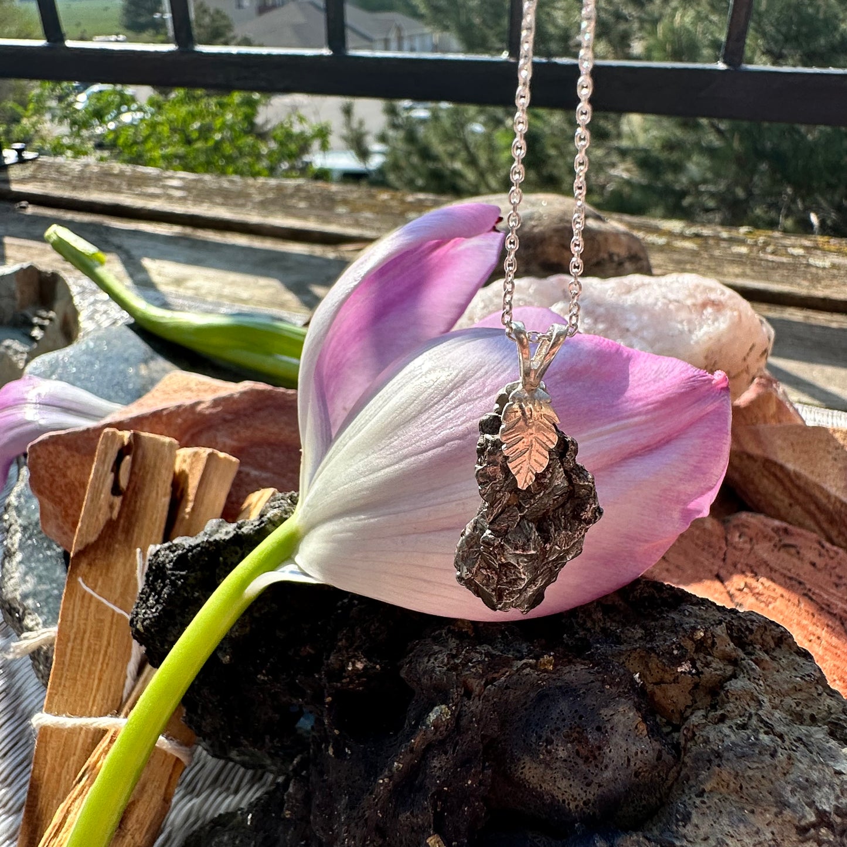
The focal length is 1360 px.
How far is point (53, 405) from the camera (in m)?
0.249
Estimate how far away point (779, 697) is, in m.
0.178
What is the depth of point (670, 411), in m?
0.174
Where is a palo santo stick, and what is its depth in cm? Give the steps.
Pixel: (199, 489)
Endpoints: (178, 537), (215, 450)
Size in the image = √((215 - 178)² + (537 - 450)²) = 95 px
Real size ≈ 1.6 cm
Distance = focal length × real size / size in the image = 1360 × 1.6 / 95 = 22.9 cm
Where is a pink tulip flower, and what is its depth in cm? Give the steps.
Pixel: (435, 411)
Endpoints: (300, 387), (720, 482)
Size in the image = √((720 - 300)² + (482 - 387)²) = 431 px
Real size ≈ 5.6 cm
Distance = focal length × real size / size in the image = 1360 × 5.6 / 431 = 17.7 cm
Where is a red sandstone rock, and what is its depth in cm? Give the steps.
Pixel: (190, 425)
Endpoints: (30, 476), (295, 415)
Size in the image = √((295 - 30)² + (476 - 415)²) = 272 px
Real size ≈ 5.0 cm
Distance = focal length × real size / size in the image = 1360 × 5.0 / 272 = 25.0 cm
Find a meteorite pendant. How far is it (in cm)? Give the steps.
Pixel: (524, 491)
Endpoints: (512, 608), (555, 323)
Size in the image = √((555 - 512)² + (608 - 323)²) = 288 px
Real size ≈ 3.5 cm
Distance = focal length × real size / size in the image = 1360 × 3.5 / 288 = 16.5 cm
